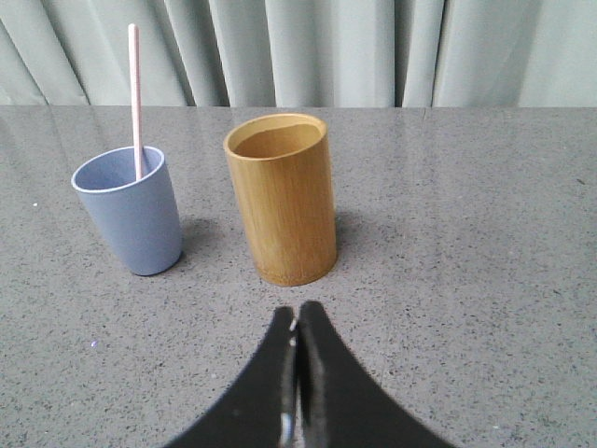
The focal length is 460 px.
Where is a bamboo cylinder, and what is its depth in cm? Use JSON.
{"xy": [281, 198], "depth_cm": 34.4}
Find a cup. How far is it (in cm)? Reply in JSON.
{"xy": [131, 210], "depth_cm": 38.0}
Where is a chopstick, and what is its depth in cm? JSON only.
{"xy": [135, 98], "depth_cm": 40.7}
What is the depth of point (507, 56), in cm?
63.1
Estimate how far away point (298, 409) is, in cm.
22.9
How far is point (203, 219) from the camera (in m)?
0.504
